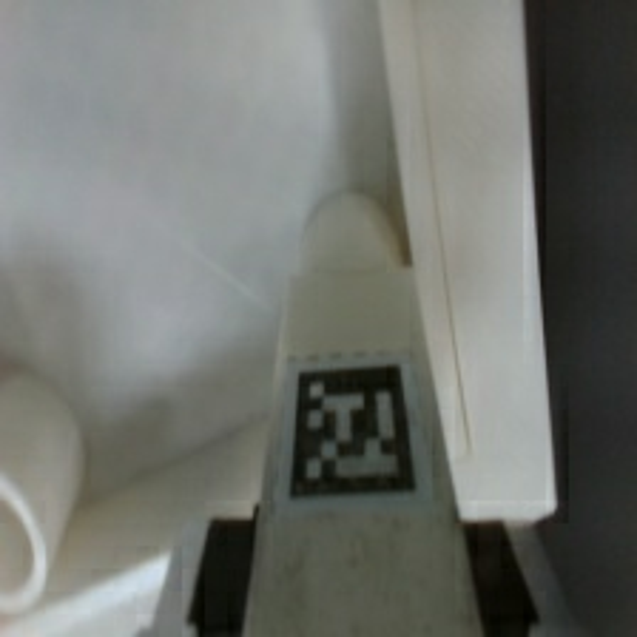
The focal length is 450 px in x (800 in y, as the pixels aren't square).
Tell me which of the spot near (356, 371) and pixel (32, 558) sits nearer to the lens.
Looks like the spot near (356, 371).
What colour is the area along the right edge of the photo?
It is dark grey.
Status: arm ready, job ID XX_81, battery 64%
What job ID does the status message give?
XX_81
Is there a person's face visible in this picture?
No, there isn't.
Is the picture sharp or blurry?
Blurry and low-resolution.
